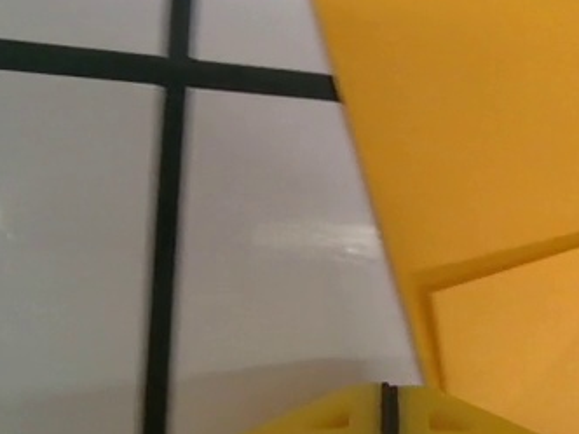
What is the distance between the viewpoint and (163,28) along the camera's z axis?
0.315 feet

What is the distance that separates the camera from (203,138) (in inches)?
3.84

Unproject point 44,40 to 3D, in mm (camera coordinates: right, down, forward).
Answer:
(-32, -23, 93)

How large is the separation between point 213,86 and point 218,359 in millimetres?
38

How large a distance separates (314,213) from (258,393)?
0.026 m

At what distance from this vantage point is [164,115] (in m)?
0.096

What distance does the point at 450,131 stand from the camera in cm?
10.4

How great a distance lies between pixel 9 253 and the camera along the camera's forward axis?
3.68 inches

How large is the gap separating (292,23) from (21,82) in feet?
0.121

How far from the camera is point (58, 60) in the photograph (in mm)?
94

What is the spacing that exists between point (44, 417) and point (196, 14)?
0.186 ft

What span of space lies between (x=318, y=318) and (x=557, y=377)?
0.131 feet

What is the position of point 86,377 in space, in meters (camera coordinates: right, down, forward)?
(-0.026, 0.021, 0.096)

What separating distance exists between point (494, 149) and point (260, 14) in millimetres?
41

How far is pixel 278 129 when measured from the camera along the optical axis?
3.92 inches

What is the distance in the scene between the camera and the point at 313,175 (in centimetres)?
10.1

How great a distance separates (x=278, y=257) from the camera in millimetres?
100

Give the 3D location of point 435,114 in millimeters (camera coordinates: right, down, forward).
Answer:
(22, -16, 103)
